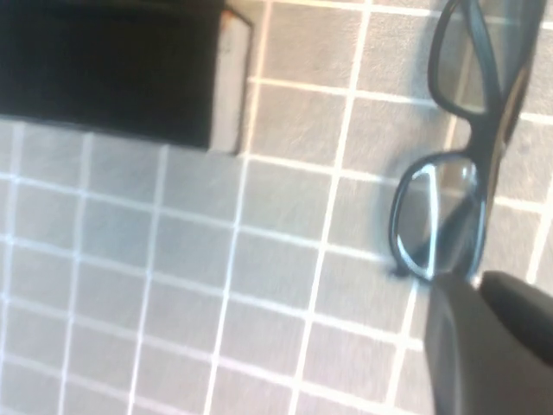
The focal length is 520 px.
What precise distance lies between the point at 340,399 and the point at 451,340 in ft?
0.63

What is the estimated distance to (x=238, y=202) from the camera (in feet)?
0.93

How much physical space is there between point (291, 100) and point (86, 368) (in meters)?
0.21

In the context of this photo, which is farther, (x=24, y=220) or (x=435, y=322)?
(x=24, y=220)

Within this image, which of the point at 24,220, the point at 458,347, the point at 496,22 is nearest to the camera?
the point at 458,347

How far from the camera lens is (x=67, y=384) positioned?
334 mm

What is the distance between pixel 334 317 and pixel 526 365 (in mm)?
204

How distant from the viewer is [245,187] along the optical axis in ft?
0.92

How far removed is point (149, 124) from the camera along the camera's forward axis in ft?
0.83

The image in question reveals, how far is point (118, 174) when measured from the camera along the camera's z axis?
30.3 centimetres

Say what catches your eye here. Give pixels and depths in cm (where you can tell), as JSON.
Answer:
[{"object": "glasses", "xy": [477, 139]}, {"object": "case", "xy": [113, 70], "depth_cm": 25.5}]

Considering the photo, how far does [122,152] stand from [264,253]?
0.331 ft

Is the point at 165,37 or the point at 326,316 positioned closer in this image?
the point at 165,37

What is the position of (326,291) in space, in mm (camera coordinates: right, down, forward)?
(27, 38, 276)

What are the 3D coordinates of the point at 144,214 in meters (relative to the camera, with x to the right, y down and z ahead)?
(-0.075, -0.002, 0.301)

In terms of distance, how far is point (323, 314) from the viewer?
10.93 inches

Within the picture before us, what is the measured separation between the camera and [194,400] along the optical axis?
0.31 m

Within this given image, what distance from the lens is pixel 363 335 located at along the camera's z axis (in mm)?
273
